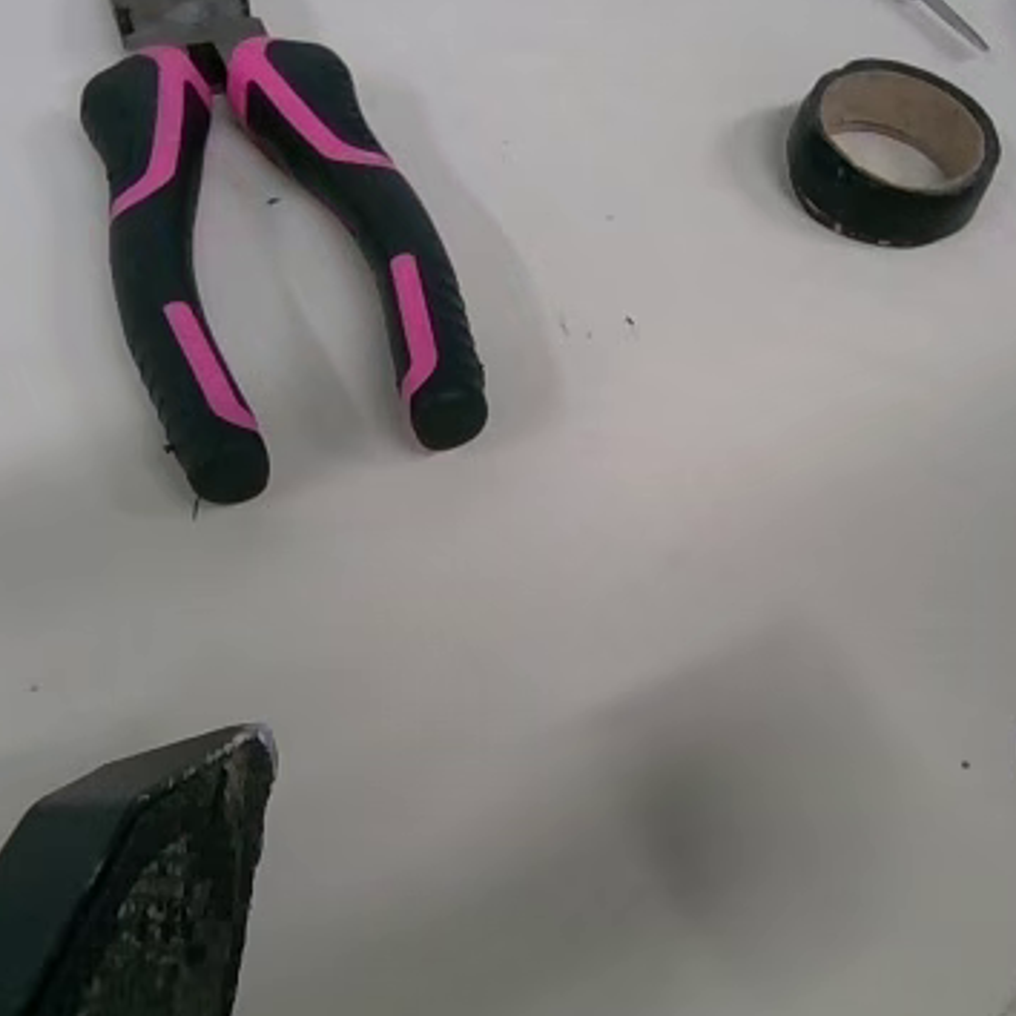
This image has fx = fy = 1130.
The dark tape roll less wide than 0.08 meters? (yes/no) Yes
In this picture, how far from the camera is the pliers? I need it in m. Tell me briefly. The camera is separated from the pliers by 0.189 meters.
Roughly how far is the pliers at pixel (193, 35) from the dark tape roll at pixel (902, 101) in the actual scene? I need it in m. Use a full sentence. The estimated distance from the dark tape roll at pixel (902, 101) to the pliers at pixel (193, 35) is 0.130 meters.
